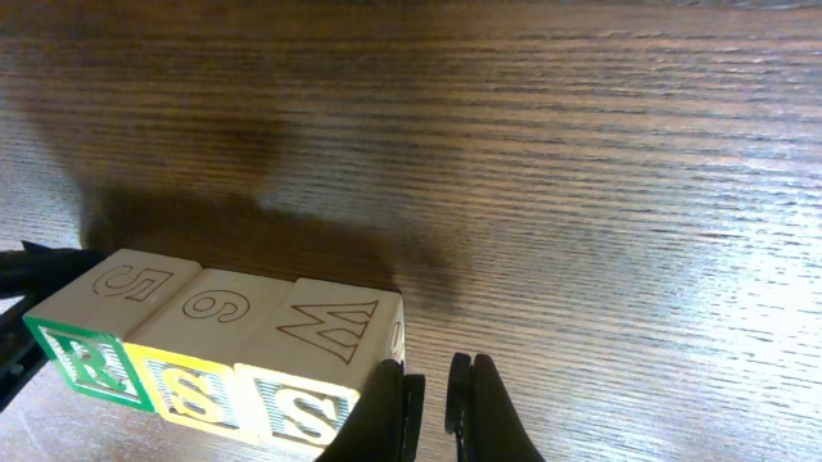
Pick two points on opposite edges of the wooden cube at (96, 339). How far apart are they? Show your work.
True size ≈ 4.1 cm
Edges: (78, 391), (127, 250)
Size in pixels = √((127 - 78)² + (391 - 250)²) = 149 px
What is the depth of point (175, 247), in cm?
12.1
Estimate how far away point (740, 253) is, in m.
0.081
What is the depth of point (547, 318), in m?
0.101
